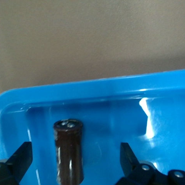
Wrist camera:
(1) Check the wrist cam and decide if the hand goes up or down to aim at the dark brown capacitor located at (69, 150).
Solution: up
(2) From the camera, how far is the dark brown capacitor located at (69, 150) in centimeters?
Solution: 14.0
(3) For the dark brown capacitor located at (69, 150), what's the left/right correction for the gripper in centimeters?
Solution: 0.5 left
